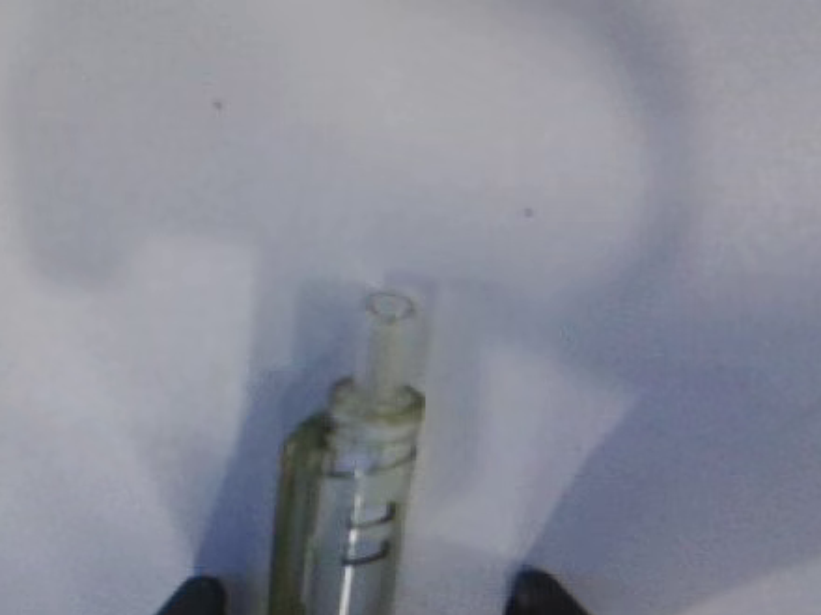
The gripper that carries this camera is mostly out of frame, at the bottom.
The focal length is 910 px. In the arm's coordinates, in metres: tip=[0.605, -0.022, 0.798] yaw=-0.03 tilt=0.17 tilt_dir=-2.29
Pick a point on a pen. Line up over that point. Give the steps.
Pen: pixel (338, 595)
Where the gripper would land: (362, 600)
Gap right in the picture ≈ -0.002 m
Gap up in the picture ≈ 0.008 m
Picture right, in the arm's axes = (cos(yaw), sin(yaw)) = (cos(-0.03), sin(-0.03)) = (1.000, -0.030)
Picture up, in the arm's axes = (-sin(yaw), cos(yaw)) = (0.030, 1.000)
Move = gap right × picture right + gap up × picture up = -0.002 × (1.000, -0.030) + 0.008 × (0.030, 1.000) = (-0.002, 0.008) m
Target = tip + move = (0.605, -0.022) + (-0.002, 0.008) = (0.603, -0.014) m
Length of the move = √((-0.002)² + 0.008²) = 0.008 m
Lined up to begin with (within 0.02 m)? 0.008 < 0.02, so yes
